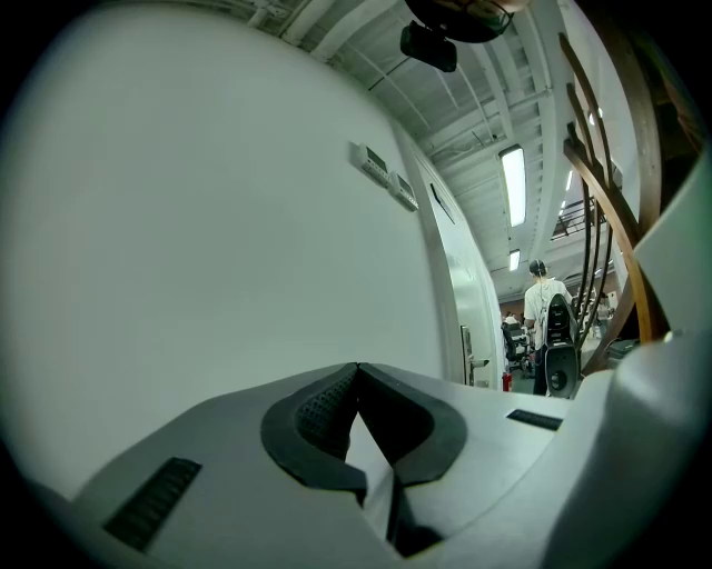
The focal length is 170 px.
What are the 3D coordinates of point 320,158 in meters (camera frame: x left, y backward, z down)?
(0.051, -0.215, -0.186)

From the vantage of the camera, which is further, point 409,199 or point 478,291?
point 478,291

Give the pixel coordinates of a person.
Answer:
(540, 312)

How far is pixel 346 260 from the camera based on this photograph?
0.198m

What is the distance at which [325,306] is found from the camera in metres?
0.162

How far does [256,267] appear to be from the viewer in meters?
0.124

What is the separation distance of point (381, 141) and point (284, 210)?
491 millimetres

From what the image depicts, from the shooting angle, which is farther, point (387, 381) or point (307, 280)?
point (307, 280)

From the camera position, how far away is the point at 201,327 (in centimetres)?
8.8

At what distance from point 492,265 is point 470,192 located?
2737mm

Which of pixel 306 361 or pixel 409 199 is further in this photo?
pixel 409 199

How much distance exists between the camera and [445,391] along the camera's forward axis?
6.3 cm

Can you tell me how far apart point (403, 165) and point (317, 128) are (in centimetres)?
38.9

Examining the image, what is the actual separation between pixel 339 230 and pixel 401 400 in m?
0.186

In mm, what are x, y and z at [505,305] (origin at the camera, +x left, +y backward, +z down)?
(-4446, -3986, 662)

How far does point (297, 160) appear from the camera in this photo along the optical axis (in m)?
0.183

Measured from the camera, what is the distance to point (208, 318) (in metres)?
0.093

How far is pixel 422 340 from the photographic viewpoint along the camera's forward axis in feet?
0.917
